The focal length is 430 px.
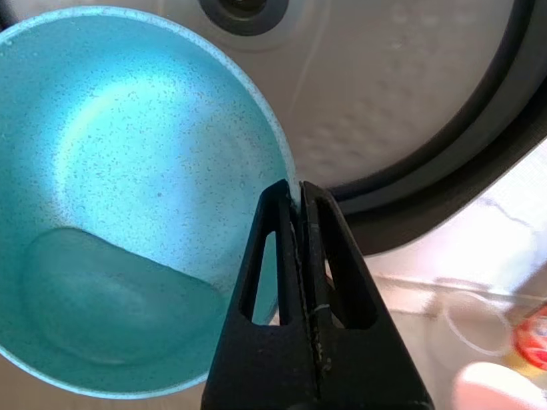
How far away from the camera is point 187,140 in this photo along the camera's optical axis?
0.17m

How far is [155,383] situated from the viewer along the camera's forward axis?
0.497 ft

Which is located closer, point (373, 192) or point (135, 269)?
point (135, 269)

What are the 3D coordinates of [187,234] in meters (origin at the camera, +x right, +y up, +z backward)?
(-0.037, -0.013, -0.184)

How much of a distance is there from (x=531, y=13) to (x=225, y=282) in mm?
178

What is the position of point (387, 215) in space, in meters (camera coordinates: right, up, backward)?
(0.071, -0.006, -0.273)

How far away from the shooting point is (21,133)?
0.16 metres

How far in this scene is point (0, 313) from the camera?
5.88 inches

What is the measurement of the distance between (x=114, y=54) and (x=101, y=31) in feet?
0.04

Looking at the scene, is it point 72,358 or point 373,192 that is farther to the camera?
point 373,192

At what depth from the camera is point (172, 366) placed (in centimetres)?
15.9

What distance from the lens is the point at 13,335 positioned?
0.15 metres

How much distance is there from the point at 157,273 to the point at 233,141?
67 millimetres

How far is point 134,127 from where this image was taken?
17.0 cm

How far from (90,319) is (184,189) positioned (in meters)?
0.06

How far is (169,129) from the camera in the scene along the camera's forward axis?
0.17 metres

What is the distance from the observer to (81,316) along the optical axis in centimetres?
16.6

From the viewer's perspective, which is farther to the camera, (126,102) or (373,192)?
(373,192)

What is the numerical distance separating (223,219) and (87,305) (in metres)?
0.07

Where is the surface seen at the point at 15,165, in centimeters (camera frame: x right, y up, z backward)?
(-10.1, 1.6, -16.3)

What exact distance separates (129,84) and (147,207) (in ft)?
0.17
